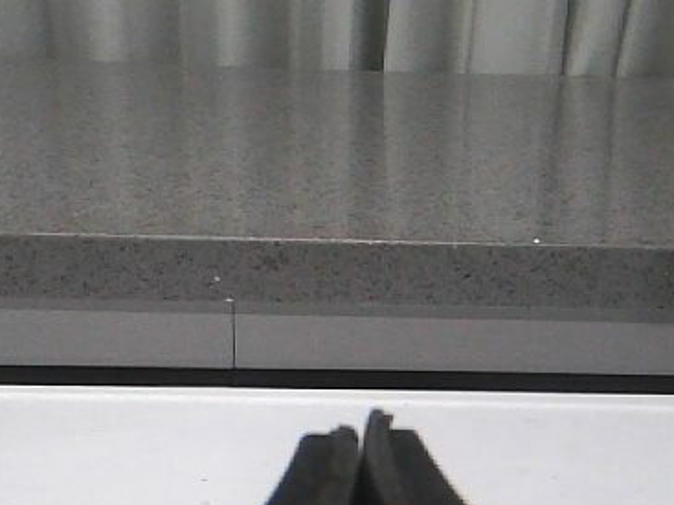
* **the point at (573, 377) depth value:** 54.9 centimeters.
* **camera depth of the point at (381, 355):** 54.4 centimeters.
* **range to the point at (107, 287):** 51.7 centimeters.
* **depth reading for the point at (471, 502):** 43.8 centimeters.
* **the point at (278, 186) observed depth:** 61.1 centimeters.
